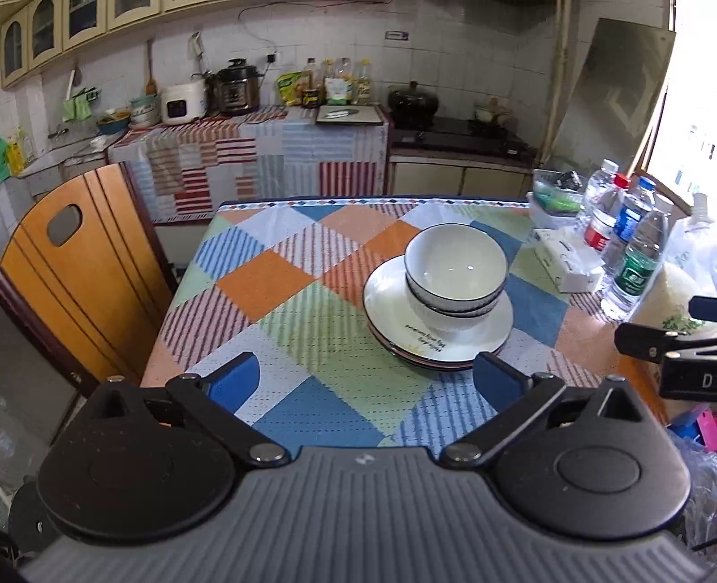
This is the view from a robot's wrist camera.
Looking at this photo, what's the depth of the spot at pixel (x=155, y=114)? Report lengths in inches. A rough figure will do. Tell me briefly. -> The camera sees the spot at pixel (x=155, y=114) at a depth of 52 in.
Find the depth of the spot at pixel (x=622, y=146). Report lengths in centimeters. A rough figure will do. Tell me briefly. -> In this image, the depth of the spot at pixel (x=622, y=146) is roughly 74 cm.
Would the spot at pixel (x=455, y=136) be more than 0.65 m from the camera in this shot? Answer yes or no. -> Yes.
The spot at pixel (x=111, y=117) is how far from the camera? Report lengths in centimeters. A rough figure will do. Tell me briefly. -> Measured from the camera, the spot at pixel (x=111, y=117) is 126 cm away.
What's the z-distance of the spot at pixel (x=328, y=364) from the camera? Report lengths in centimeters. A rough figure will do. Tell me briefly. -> From the lens, the spot at pixel (x=328, y=364) is about 40 cm away.
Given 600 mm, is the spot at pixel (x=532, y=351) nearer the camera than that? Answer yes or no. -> Yes.
